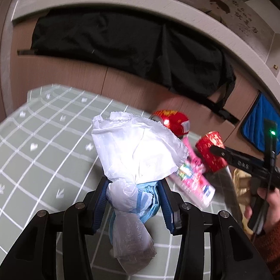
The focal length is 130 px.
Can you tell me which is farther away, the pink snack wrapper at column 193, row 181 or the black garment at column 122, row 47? the black garment
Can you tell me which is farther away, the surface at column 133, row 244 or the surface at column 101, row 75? the surface at column 101, row 75
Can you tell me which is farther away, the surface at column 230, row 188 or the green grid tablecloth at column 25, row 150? the surface at column 230, row 188
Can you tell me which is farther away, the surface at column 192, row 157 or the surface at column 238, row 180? the surface at column 238, row 180
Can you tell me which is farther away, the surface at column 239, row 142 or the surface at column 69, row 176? the surface at column 239, row 142
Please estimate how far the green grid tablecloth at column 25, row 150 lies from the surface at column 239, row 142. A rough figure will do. approx. 599 mm
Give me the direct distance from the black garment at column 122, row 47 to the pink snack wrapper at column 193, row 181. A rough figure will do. approx. 329 mm
